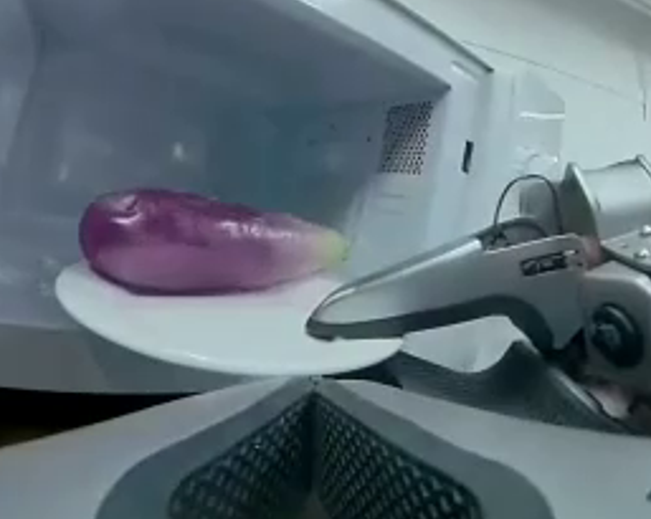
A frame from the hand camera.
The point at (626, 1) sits 1.78 metres from the camera.
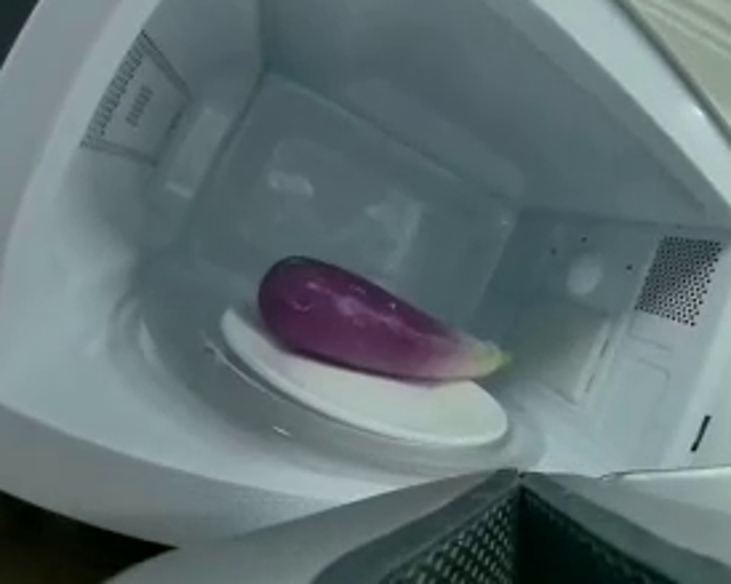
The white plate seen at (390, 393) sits 0.20 metres from the camera.
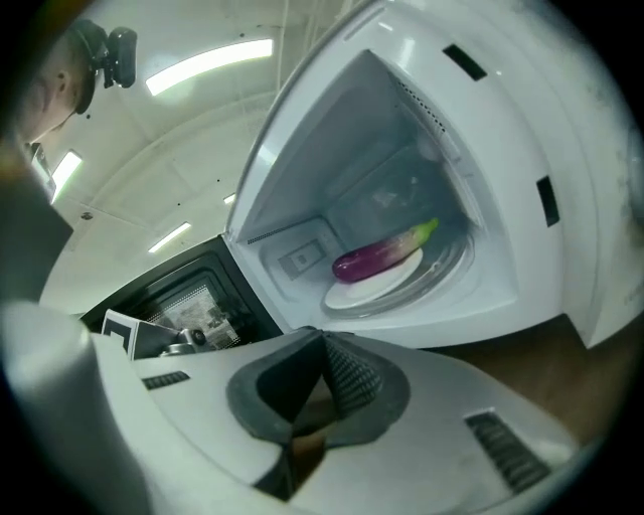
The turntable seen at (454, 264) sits 0.13 metres from the camera.
